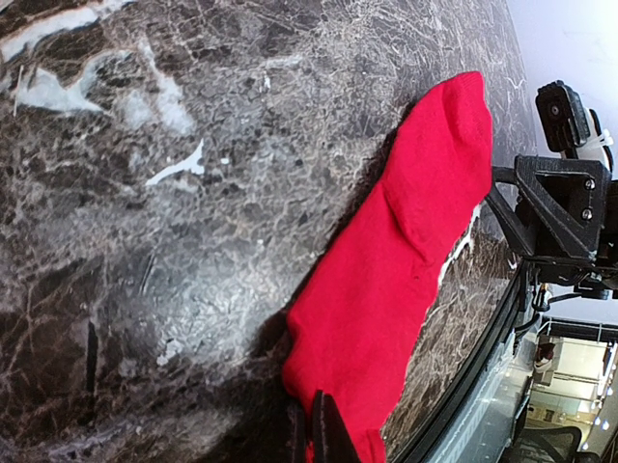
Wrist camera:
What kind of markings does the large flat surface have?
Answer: It has irregular white patches and fine pale veins, like marble.
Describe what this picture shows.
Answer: A piece of red fabric lies across a dark marble-look surface, with gripper fingers at its lower end and another black robotic gripper at the right.
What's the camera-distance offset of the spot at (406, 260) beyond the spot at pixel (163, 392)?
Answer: 6.3 centimetres.
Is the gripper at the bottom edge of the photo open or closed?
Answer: Closed or nearly closed
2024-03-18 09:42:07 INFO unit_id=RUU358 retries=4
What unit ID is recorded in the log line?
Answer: RUU358
